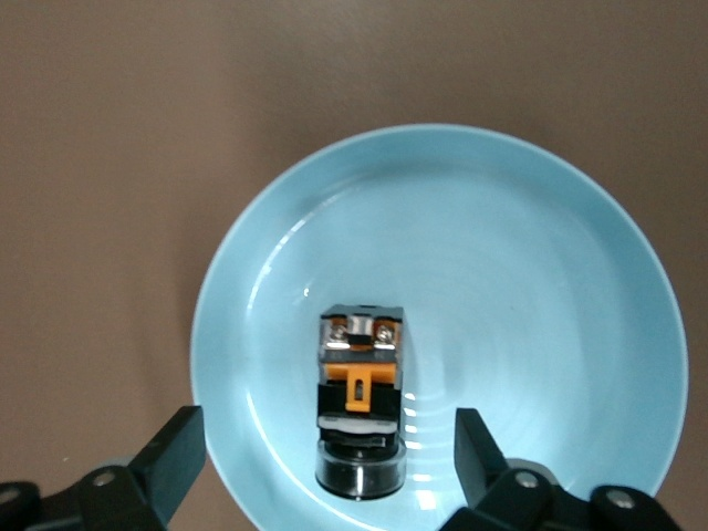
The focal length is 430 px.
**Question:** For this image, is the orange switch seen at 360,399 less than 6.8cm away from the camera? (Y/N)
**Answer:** N

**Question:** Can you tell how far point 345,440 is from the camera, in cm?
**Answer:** About 15.4cm.

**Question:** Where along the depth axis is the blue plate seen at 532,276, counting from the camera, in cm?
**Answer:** It's 17.2cm away.

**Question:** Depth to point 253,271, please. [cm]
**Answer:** The depth is 18.1cm.

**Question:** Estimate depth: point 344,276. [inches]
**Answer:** 7.1in from the camera.

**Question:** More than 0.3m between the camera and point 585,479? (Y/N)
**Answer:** N

